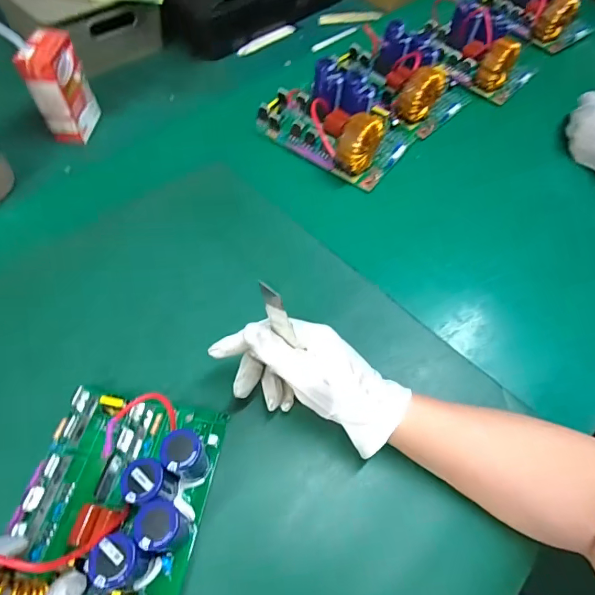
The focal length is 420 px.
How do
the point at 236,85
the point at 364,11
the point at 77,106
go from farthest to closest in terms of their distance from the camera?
1. the point at 364,11
2. the point at 236,85
3. the point at 77,106

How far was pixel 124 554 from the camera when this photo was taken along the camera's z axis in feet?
0.880

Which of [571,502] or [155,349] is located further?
[155,349]

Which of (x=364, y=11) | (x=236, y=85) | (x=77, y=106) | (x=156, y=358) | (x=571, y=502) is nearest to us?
(x=571, y=502)

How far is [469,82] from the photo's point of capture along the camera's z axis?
64.7 centimetres

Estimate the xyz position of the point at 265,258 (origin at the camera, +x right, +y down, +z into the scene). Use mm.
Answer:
(-36, -44, 469)

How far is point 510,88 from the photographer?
64.6 cm

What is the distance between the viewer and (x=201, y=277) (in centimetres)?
45.3

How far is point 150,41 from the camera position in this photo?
62.4cm

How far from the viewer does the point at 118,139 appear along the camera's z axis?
1.814ft

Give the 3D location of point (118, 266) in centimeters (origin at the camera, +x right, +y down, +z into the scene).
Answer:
(-19.6, -3.3, 45.6)

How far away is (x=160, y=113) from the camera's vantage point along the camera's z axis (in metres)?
0.583

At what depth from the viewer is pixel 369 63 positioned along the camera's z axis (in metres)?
0.640

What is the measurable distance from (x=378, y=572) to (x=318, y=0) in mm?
854

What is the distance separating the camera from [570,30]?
2.422ft

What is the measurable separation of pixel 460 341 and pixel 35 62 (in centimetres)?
55.0

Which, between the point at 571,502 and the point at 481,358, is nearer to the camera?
the point at 571,502

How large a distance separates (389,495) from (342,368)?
121 millimetres

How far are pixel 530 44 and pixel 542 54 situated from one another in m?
0.027

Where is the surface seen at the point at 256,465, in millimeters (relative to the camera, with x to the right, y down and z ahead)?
(-34, 141, 351)

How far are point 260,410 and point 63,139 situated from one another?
43.4 cm

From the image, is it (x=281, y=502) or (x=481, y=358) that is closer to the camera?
(x=281, y=502)

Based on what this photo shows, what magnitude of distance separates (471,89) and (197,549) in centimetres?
69.2
